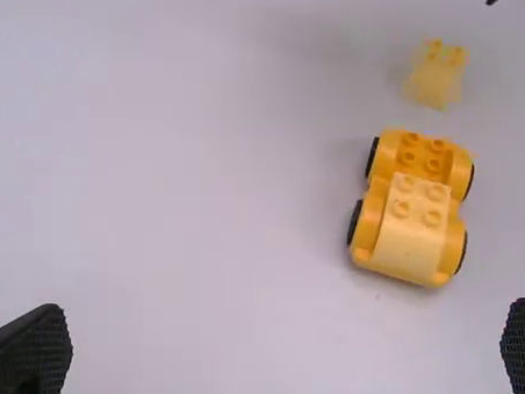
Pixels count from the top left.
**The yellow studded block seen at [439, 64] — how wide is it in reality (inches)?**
1.4

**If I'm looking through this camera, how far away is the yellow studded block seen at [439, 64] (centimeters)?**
32.5

